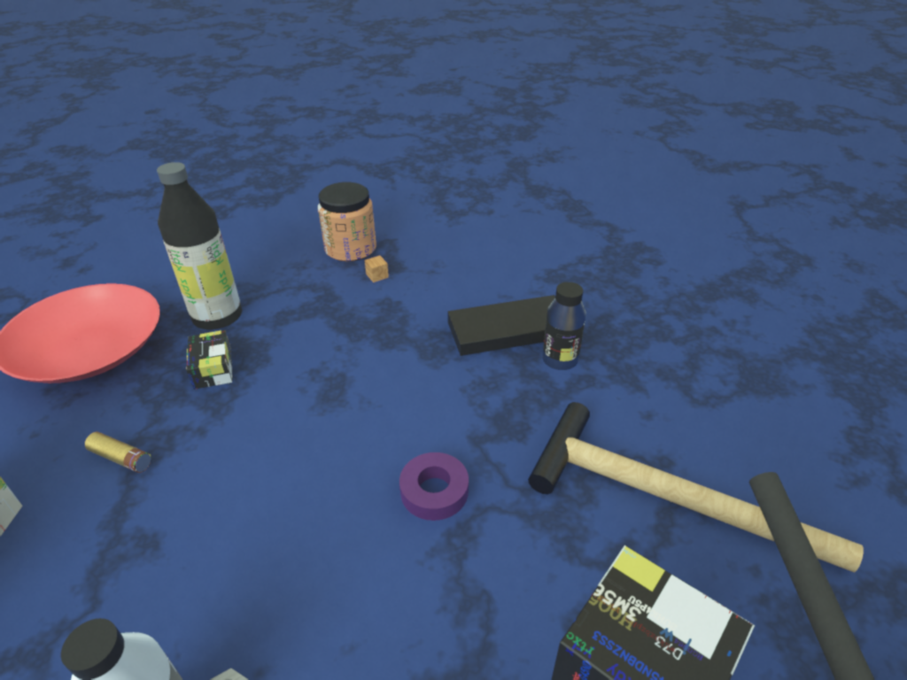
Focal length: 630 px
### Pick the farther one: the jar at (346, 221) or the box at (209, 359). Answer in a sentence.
Between the jar at (346, 221) and the box at (209, 359), the more distant from the lens is the jar.

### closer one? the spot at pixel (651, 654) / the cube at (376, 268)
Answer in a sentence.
Between the spot at pixel (651, 654) and the cube at (376, 268), the lens is nearest to the spot at pixel (651, 654).

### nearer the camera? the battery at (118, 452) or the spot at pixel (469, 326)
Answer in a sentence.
The nearer to the camera, of the battery at (118, 452) and the spot at pixel (469, 326), is the battery at (118, 452).

